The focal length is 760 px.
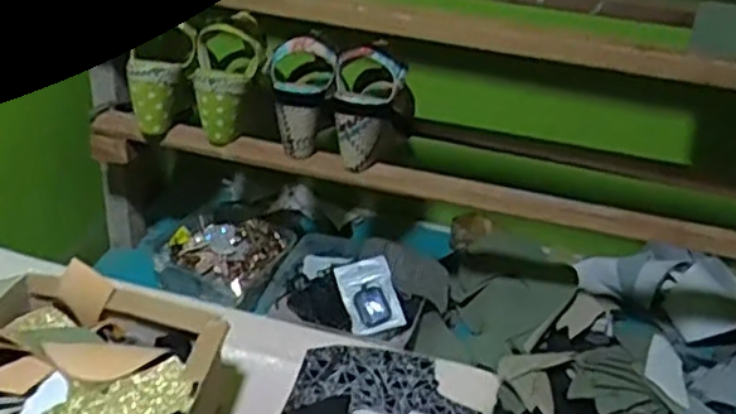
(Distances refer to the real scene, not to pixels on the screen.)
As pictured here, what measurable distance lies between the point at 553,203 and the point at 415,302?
22.4cm

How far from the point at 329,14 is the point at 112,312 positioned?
357mm

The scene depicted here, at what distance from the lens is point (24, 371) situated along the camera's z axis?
0.630 m

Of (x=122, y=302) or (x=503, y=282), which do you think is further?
(x=503, y=282)

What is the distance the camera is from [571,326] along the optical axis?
1.002m

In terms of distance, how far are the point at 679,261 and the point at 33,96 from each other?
85.8 cm

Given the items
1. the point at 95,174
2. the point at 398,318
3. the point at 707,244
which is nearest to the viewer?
the point at 707,244

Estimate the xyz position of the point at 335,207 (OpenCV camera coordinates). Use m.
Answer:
(-0.053, 0.001, 1.238)

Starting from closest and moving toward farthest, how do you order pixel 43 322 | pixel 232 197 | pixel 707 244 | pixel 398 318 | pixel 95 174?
pixel 43 322 < pixel 707 244 < pixel 398 318 < pixel 95 174 < pixel 232 197

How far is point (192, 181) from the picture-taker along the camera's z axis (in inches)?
51.62

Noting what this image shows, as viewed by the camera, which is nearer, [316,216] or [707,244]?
[707,244]

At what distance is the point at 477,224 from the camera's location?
3.828 feet

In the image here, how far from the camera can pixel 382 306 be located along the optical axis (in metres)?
0.944

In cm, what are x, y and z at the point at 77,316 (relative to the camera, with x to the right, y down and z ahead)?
(-26.3, 9.9, 68.5)

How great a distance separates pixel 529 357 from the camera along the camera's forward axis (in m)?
0.962

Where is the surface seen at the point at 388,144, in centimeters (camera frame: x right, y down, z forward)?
(2.5, -7.4, 90.0)

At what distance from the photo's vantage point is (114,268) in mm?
1101

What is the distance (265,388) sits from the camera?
73.5 centimetres

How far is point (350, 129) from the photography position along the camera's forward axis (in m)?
0.831

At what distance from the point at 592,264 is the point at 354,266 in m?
0.399

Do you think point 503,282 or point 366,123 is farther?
point 503,282

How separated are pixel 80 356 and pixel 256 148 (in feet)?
1.080

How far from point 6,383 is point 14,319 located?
0.192ft
